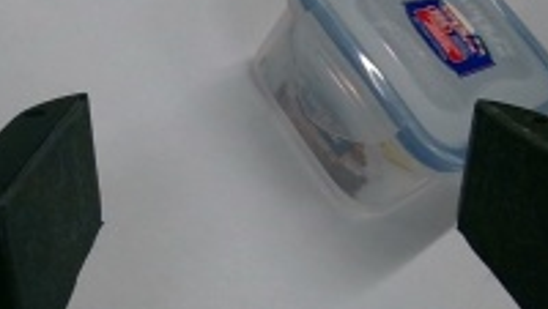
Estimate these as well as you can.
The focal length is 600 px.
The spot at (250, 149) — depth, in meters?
0.221 m
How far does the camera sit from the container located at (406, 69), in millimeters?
206 mm
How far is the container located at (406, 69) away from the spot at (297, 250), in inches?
2.8 in
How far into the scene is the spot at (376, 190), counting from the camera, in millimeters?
220 mm
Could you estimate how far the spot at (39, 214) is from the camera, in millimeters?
83 mm
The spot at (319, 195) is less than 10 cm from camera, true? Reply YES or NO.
NO
